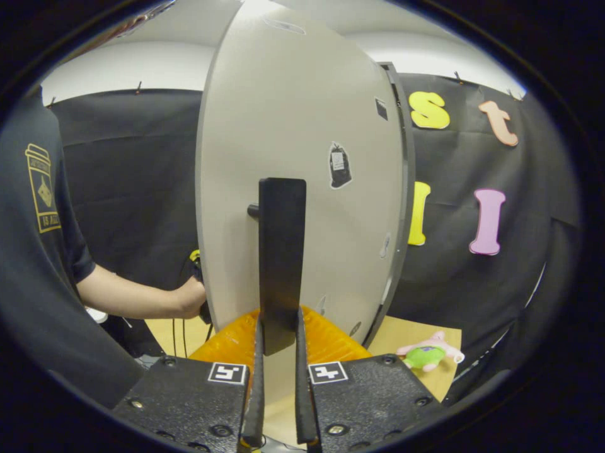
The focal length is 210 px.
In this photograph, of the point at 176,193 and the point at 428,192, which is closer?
the point at 428,192

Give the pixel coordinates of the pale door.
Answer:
(306,156)

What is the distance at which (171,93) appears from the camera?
0.748 m

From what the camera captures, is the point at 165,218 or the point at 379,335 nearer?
the point at 379,335

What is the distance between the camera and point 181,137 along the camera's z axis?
88.9cm

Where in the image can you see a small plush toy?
[426,356]

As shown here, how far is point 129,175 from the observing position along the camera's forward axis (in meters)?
0.825

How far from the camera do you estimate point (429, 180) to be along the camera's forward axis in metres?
0.632

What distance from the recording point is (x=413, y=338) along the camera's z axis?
0.511 metres

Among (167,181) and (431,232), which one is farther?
(167,181)

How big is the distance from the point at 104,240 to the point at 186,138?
853 mm

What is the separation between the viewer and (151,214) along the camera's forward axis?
0.927 metres

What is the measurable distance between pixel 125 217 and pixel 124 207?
7.2 centimetres

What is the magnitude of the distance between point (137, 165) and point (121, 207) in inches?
12.27

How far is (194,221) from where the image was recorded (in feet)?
3.087

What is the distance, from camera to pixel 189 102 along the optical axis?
2.739ft

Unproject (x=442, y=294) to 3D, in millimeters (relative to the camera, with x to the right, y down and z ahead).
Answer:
(540, 280, 581)

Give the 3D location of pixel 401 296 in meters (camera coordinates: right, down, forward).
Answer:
(0.400, 0.307, 0.685)

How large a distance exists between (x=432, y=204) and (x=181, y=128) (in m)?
1.316
